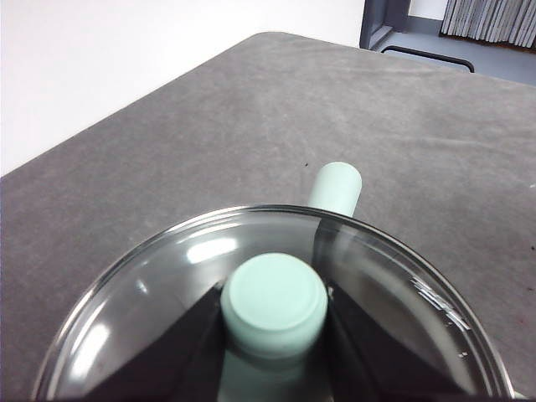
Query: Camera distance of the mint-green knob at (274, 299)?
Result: 10 cm
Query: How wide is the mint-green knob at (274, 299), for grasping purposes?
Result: 3 cm
